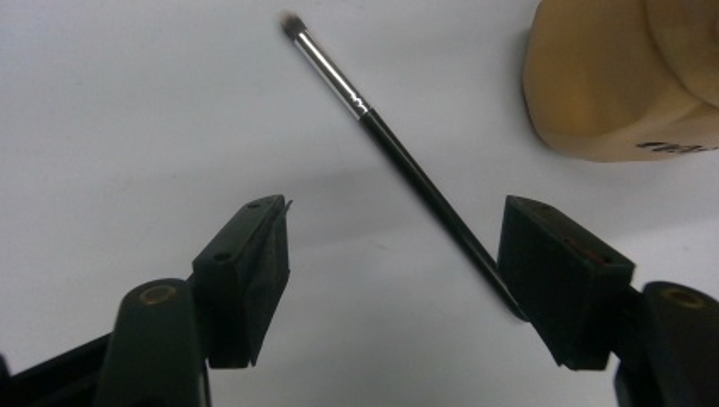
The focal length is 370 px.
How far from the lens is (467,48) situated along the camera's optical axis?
0.150m

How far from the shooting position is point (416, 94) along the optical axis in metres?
0.148

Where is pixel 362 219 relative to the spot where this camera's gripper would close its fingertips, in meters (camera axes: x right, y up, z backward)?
(-0.009, 0.000, -0.032)

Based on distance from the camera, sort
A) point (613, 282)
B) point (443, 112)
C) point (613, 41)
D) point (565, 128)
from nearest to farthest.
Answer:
point (613, 282), point (613, 41), point (565, 128), point (443, 112)

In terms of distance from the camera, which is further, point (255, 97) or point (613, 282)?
point (255, 97)

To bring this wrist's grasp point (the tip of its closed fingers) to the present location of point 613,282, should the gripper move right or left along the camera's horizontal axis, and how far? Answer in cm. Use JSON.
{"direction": "right", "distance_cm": 3.1}

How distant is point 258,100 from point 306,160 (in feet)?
0.100

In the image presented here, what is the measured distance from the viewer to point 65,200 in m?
0.140

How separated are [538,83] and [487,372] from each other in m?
0.111

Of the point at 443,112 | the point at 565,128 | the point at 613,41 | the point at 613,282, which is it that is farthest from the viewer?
the point at 443,112

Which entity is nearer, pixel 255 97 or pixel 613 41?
pixel 613 41

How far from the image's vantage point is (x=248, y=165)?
5.67 inches

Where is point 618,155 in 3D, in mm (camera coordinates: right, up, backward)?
(91, 17, -127)

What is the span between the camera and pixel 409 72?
0.488ft

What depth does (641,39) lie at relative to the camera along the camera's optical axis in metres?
0.093

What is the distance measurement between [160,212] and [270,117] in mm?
56

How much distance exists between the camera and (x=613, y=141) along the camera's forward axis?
0.118 m

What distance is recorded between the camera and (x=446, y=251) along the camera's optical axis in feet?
0.475

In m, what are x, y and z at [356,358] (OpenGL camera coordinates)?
(-0.001, -0.060, -0.141)

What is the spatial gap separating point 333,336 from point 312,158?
2.74 inches

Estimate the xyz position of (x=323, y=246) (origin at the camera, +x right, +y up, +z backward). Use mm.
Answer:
(-14, -17, -143)

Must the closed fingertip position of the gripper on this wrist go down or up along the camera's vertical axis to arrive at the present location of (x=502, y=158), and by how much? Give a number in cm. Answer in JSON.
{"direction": "up", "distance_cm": 2.5}

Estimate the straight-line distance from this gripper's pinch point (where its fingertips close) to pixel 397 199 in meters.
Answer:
0.034

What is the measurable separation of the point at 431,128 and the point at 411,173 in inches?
0.83

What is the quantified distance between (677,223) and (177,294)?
7.19 inches

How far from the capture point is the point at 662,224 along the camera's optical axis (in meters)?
0.148
